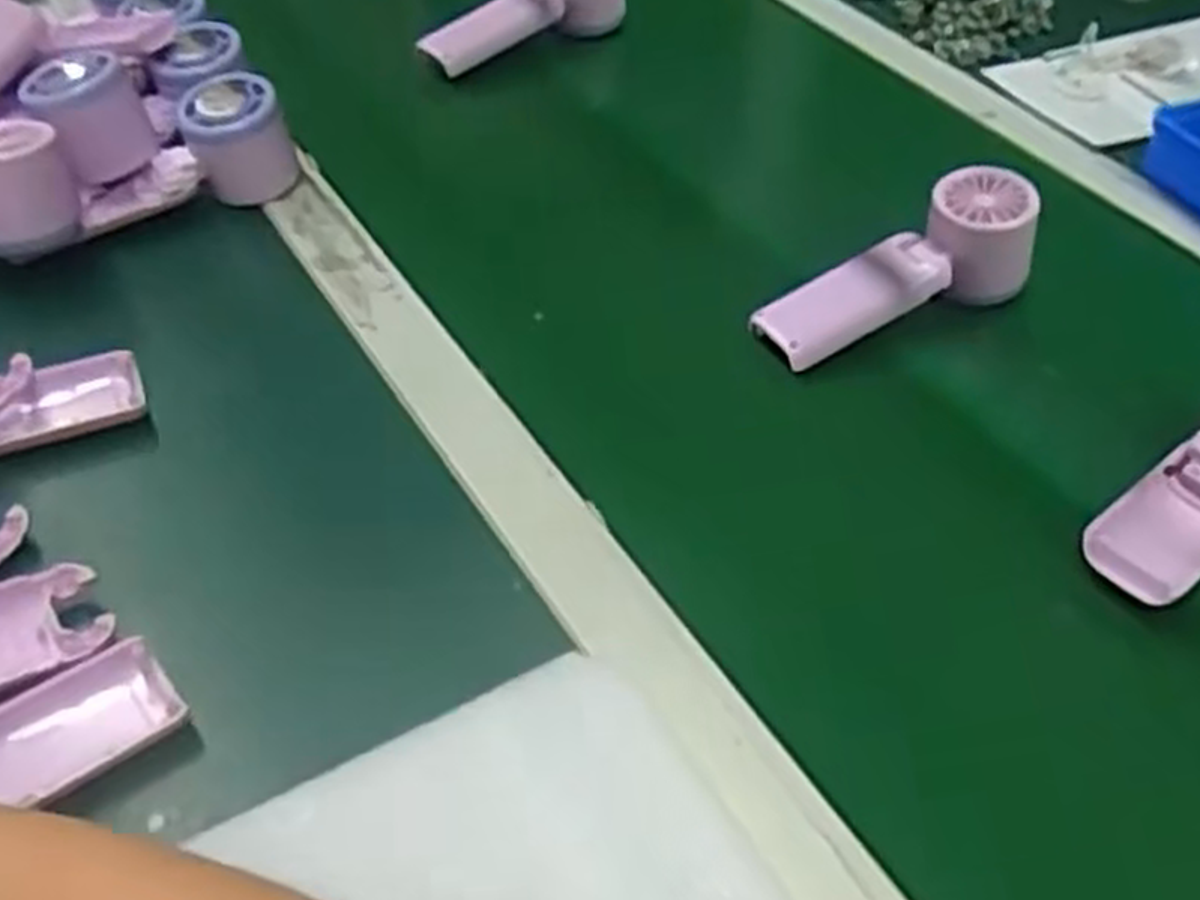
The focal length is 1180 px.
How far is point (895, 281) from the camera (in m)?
0.602
